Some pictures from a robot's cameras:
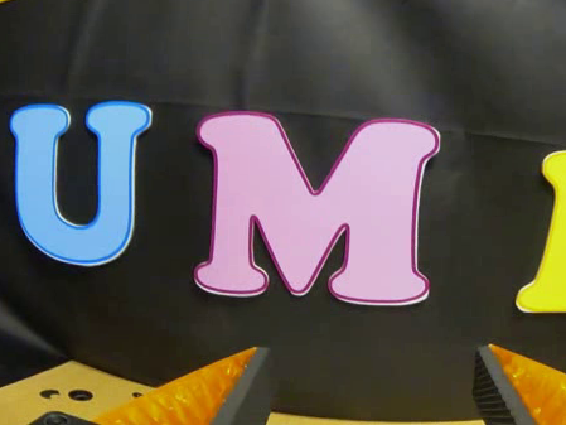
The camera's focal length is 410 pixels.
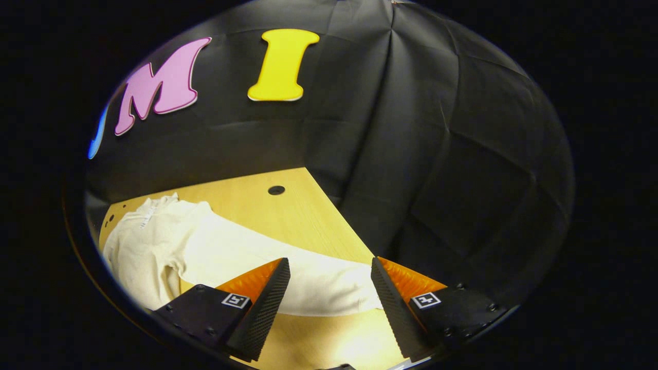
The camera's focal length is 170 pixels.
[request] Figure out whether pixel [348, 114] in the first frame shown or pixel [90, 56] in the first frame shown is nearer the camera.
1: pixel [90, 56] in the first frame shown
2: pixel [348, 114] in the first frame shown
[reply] 2
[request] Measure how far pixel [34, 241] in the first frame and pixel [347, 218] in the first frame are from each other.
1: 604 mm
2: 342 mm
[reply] 1
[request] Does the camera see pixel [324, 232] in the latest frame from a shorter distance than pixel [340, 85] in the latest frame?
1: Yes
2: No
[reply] 1
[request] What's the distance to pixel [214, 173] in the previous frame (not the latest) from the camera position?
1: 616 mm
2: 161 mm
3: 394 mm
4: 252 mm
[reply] 1
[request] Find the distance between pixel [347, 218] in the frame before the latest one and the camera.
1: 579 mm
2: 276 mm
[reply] 1
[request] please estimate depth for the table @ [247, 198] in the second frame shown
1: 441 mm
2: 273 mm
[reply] 1
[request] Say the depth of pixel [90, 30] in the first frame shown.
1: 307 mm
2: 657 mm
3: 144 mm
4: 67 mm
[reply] 2
